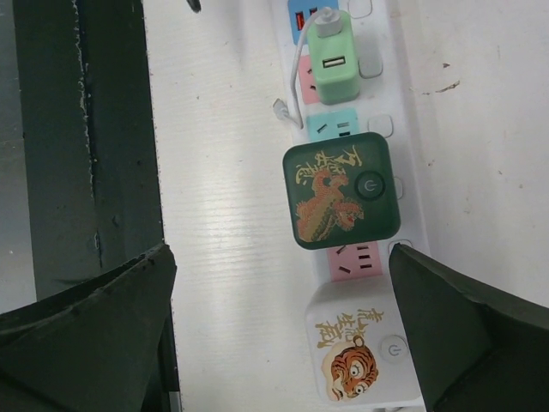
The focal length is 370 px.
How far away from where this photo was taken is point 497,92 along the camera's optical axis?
0.251 meters

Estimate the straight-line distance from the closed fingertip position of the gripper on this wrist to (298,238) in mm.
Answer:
43

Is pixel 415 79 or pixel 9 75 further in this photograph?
pixel 9 75

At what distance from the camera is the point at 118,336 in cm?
10.2

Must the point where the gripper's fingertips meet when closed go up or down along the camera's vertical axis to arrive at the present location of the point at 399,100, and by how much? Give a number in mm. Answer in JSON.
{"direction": "up", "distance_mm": 87}

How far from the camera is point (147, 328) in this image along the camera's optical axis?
0.123m

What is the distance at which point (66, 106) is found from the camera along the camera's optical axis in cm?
32.7

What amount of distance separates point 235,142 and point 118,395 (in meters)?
0.217

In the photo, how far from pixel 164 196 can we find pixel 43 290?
14.3 cm

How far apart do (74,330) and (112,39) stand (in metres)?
0.306

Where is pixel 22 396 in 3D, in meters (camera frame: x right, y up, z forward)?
(-0.045, -0.034, 0.066)

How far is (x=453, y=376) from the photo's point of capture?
9.4 centimetres

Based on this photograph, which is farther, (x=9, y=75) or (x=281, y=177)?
(x=9, y=75)

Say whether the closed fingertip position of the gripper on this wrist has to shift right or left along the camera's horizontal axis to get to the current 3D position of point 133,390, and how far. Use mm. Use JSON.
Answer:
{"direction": "left", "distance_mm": 46}

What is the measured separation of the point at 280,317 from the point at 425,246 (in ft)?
0.393

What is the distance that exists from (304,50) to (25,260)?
299 millimetres

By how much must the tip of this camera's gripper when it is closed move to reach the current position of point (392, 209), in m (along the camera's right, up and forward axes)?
(0.055, 0.018, 0.034)

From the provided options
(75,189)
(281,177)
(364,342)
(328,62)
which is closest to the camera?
(364,342)

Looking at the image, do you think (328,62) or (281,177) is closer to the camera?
(328,62)

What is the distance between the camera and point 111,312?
9.8cm

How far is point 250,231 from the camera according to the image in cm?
28.9

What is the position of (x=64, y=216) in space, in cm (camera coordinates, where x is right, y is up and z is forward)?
(-18.2, -0.9, 32.6)

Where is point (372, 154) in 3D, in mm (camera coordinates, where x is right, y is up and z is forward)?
(49, 26, 185)

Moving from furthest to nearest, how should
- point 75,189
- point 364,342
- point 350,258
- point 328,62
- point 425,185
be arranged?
point 75,189 > point 425,185 > point 350,258 > point 328,62 > point 364,342

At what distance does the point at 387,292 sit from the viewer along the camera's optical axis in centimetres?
18.4

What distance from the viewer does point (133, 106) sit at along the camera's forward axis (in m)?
0.313

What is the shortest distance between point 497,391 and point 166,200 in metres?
0.270
